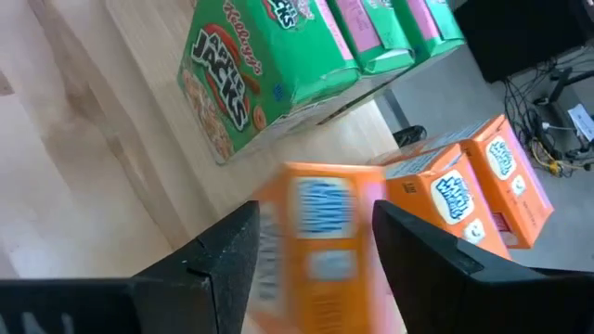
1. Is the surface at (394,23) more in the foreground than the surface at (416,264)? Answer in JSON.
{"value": false}
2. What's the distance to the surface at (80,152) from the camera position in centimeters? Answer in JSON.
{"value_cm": 22.2}
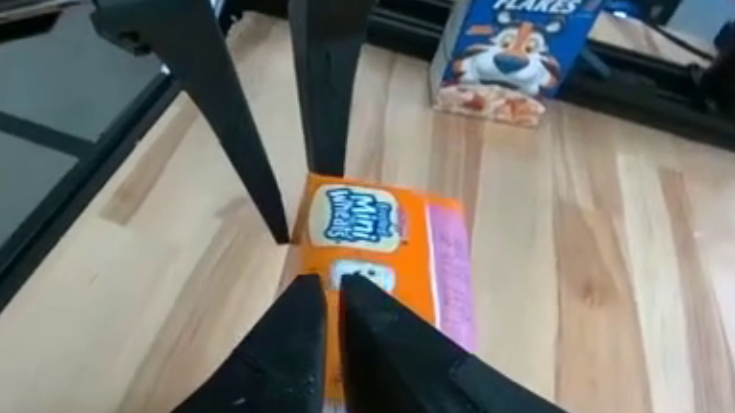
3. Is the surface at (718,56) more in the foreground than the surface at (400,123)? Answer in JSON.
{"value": false}
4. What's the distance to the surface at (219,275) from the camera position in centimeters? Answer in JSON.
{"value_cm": 28.1}
